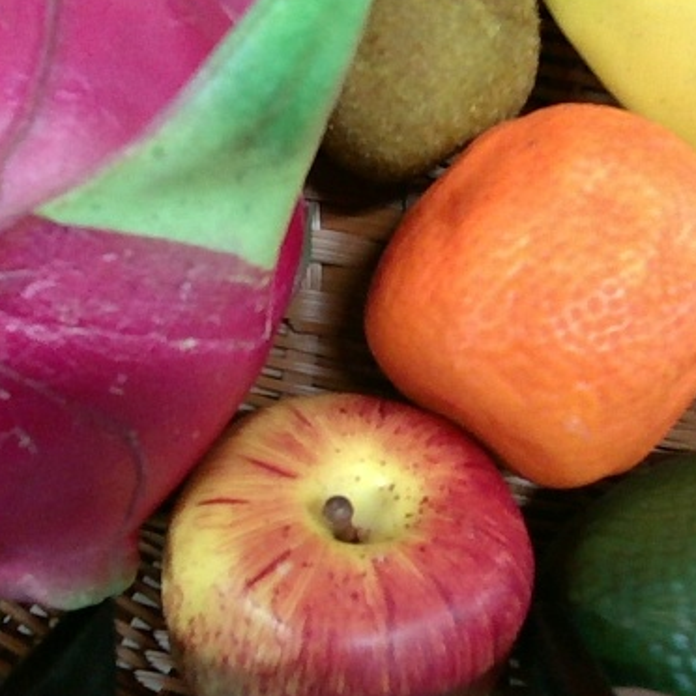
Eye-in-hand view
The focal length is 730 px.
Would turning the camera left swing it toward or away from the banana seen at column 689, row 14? away from
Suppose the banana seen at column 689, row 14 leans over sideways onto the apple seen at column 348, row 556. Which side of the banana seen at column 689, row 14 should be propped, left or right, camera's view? left
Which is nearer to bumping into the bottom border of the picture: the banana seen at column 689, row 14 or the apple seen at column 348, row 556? the apple
